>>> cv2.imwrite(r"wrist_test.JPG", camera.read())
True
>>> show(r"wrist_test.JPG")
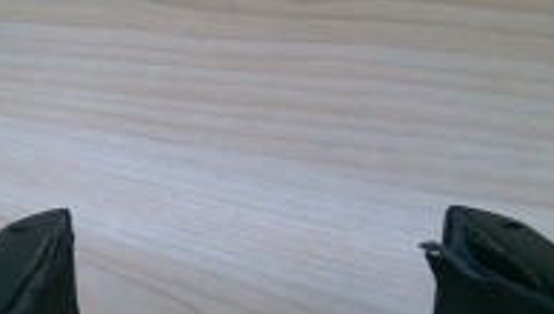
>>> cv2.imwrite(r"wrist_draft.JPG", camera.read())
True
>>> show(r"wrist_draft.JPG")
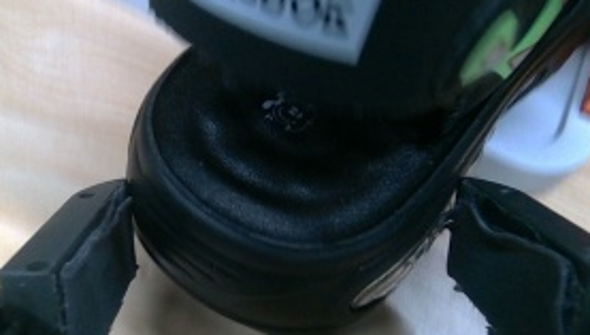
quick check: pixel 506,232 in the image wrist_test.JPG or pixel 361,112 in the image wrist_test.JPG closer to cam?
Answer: Closer: pixel 506,232 in the image wrist_test.JPG
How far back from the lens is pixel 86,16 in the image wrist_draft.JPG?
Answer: I'd say 156 millimeters.
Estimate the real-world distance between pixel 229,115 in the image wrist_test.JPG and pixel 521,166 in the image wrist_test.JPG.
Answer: Roughly 85 millimeters.
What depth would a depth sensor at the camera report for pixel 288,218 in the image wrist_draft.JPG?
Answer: Somewhere near 74 millimeters.
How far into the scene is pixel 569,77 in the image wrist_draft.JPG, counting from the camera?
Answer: About 156 millimeters.
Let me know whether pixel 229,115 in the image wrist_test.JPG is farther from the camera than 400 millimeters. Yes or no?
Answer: No
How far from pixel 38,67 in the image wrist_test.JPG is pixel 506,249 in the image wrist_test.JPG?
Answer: About 173 millimeters.
